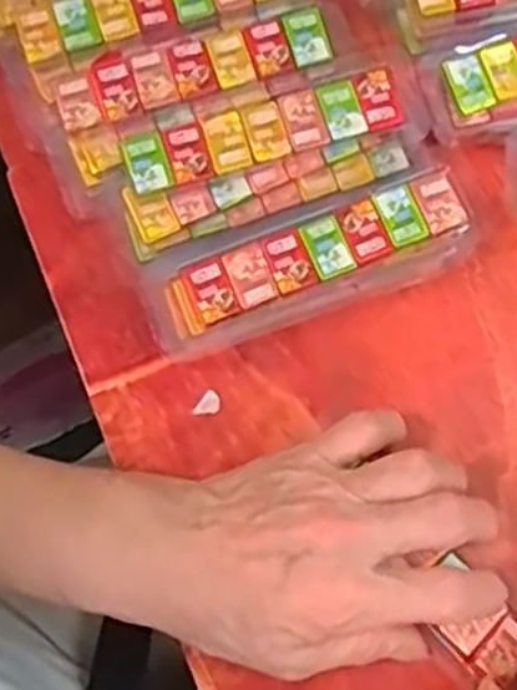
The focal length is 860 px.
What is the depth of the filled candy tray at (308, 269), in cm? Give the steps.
Edges: (153, 311), (465, 206)
Real span ≈ 14.3 cm
Span in the image = sqrt((465 - 153)^2 + (311 - 206)^2) = 329 px
Distance = focal length * real span / span in the image = 860 * 14.3 / 329 = 37.4 cm
